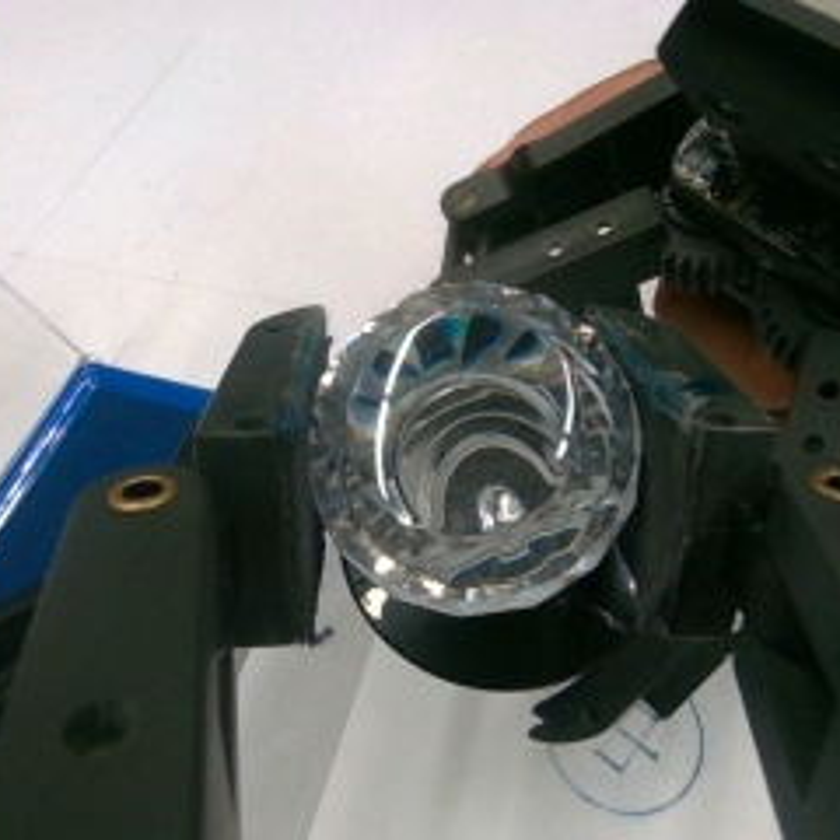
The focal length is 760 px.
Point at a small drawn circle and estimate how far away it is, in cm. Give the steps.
Location: (631, 771)
Edge pixels: (581, 793), (702, 730)
Apparent size = sqrt((702 - 581)**2 + (793 - 730)**2) = 136 px
Actual size ~ 3.5 cm
Depth = focal length * actual size / apparent size = 760 * 3.5 / 136 = 19.6 cm
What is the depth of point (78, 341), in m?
0.28
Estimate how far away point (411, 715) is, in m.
0.20
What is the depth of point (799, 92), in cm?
11.9
